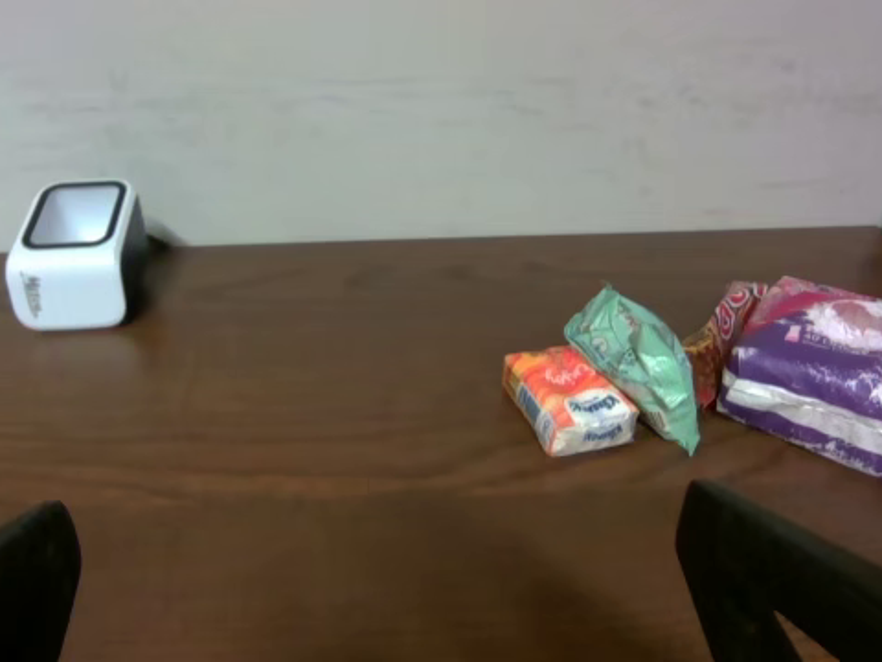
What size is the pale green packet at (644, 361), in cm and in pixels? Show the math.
Real size ~ 9.9 cm
Edge pixels: (587, 303), (697, 415)
Size in pixels = sqrt((697 - 587)**2 + (415 - 303)**2) = 157 px
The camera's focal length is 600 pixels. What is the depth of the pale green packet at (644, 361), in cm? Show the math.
Depth = focal length * real size / size in pixels = 600 * 9.9 / 157 = 37.8 cm
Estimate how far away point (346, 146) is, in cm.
55.7
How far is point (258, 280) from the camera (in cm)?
54.7
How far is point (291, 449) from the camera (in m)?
0.356
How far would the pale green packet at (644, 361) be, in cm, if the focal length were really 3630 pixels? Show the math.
Depth = focal length * real size / size in pixels = 3630 * 9.9 / 157 = 228.9 cm
